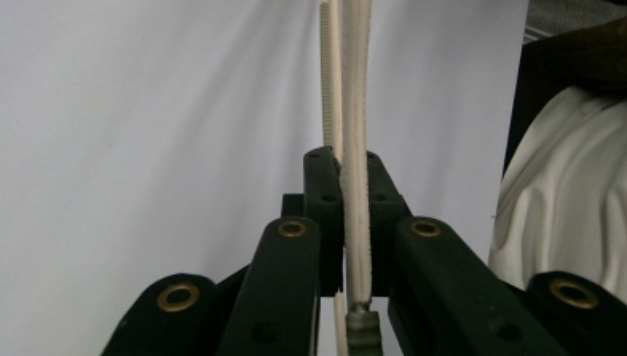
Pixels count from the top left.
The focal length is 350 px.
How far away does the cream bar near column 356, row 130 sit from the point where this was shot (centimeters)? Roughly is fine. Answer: Roughly 8 centimeters
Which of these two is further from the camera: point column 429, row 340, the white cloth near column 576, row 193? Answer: The white cloth near column 576, row 193
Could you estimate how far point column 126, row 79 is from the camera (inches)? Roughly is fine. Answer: Roughly 8 inches
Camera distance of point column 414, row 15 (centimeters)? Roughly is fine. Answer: Roughly 26 centimeters
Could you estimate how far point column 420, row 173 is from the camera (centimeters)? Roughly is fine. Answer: Roughly 21 centimeters
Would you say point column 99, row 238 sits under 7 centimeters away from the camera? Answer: No
